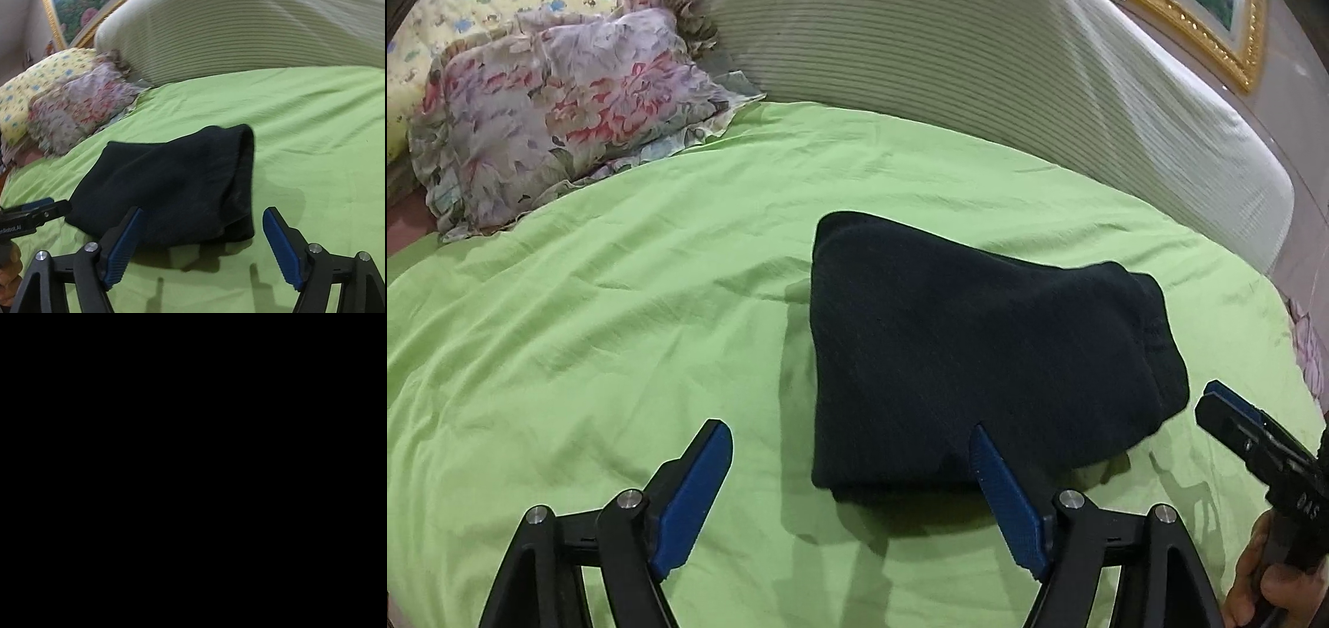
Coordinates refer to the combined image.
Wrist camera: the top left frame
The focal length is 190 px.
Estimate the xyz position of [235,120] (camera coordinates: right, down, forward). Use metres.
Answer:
(0.072, -0.063, 0.316)

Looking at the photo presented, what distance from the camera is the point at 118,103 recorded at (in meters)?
0.574

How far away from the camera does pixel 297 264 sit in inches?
2.39

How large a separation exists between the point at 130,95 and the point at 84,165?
0.287 metres

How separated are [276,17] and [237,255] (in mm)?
447

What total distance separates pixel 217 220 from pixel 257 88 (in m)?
0.317

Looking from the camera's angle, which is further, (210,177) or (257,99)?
(257,99)

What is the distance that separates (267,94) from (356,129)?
18.0cm

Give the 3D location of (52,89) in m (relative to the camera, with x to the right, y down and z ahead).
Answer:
(-0.501, -0.239, 0.508)

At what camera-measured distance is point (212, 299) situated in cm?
12.7

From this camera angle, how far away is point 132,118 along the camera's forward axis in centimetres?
49.5

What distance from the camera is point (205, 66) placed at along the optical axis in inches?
18.67

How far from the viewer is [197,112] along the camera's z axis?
38.1 centimetres

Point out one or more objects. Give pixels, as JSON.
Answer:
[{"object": "yellow patterned pillow", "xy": [35, 91]}]

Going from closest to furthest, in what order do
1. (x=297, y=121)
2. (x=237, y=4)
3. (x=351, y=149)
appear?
(x=351, y=149) < (x=297, y=121) < (x=237, y=4)

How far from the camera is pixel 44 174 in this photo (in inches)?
17.22

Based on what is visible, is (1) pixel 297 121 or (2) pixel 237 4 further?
(2) pixel 237 4

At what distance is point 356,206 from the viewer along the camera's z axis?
5.13 inches
